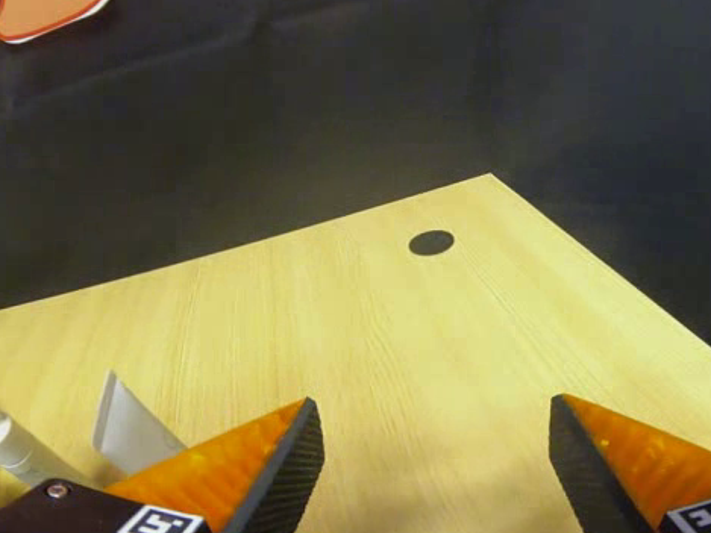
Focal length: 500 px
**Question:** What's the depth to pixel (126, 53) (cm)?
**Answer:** 45.0 centimeters

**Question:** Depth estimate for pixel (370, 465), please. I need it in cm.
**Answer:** 32.0 centimeters

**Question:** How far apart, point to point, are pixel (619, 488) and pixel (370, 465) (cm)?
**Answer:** 25.6 centimeters

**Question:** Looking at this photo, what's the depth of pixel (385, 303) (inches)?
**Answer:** 18.9 inches

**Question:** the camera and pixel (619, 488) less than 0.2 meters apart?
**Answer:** yes

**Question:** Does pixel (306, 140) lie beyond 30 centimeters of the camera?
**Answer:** yes

